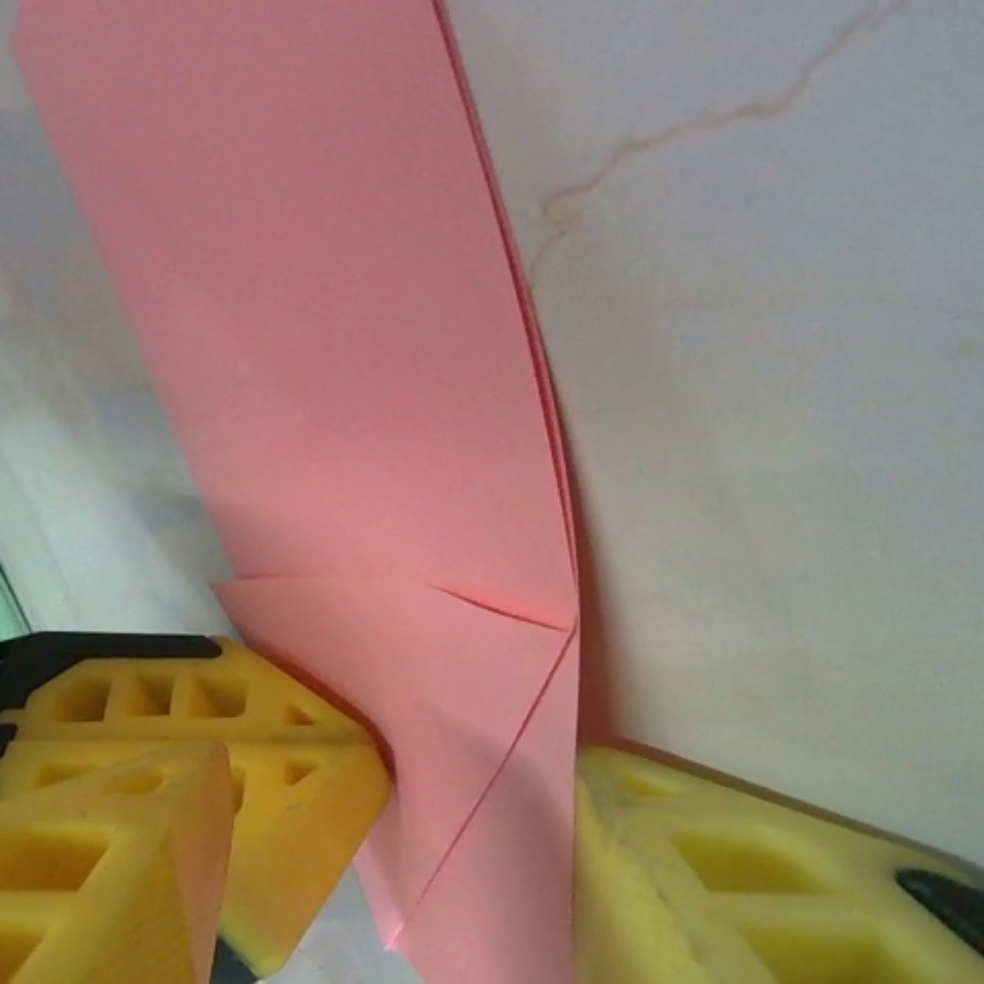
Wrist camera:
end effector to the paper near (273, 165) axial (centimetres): 4.5
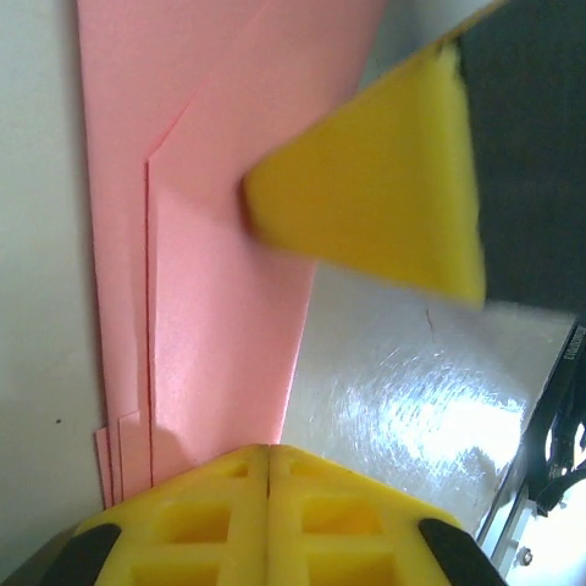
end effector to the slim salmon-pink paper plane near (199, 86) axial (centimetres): 1.4
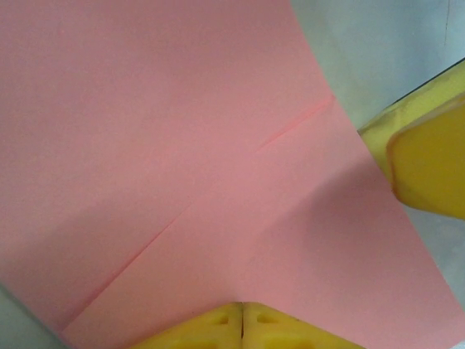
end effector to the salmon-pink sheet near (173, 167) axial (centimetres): 0.5
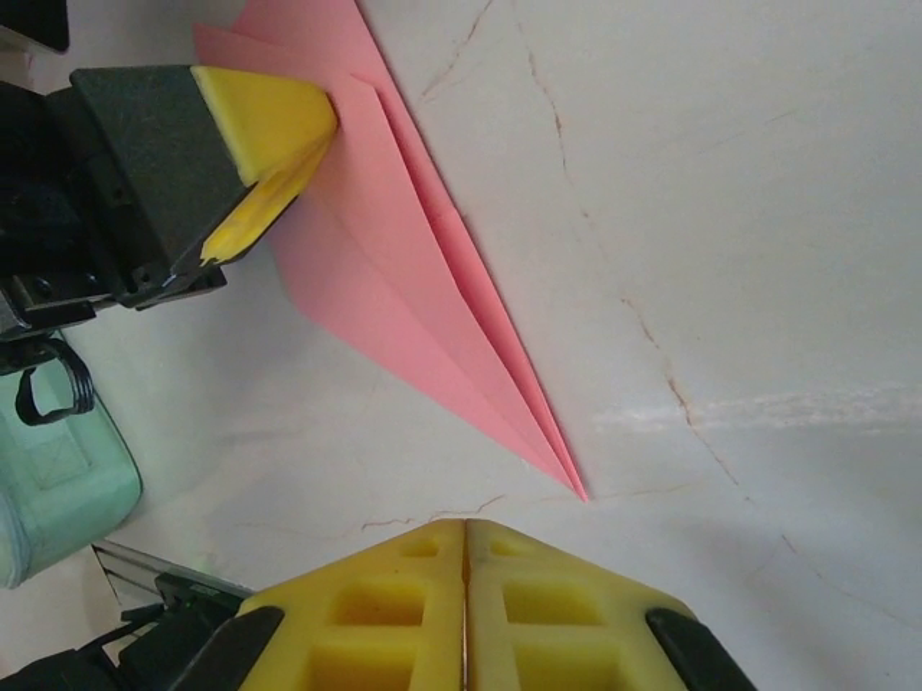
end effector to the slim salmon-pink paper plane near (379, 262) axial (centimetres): 11.9
